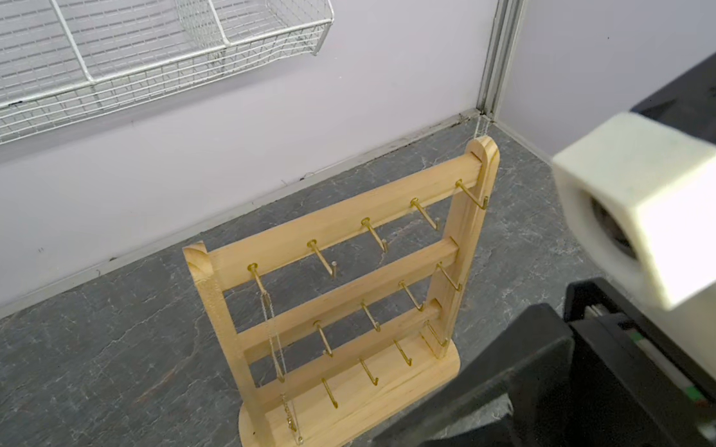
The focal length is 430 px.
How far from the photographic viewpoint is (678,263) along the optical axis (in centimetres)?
8.4

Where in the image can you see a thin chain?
(275,353)

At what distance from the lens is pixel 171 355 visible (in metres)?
0.521

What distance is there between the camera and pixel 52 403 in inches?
19.13

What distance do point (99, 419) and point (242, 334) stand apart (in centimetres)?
26.4

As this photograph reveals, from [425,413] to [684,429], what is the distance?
0.074 m

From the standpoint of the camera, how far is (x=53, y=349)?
52.7 centimetres

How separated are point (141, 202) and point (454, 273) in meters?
0.457

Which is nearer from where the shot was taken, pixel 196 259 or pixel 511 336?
pixel 511 336

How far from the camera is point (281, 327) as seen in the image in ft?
1.110

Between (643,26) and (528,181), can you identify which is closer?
(643,26)

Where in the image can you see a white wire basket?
(52, 13)

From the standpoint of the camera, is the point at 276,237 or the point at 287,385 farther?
the point at 287,385

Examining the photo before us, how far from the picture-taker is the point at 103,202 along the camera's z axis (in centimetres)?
59.5

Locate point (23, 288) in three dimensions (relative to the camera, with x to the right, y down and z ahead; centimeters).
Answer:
(-44.4, 8.2, 59.2)

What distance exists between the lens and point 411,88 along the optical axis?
2.558 feet

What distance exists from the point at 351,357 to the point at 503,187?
42.6 cm

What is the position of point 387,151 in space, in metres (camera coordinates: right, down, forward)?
(0.056, -0.123, 0.790)

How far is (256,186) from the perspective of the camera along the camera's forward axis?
0.716 metres
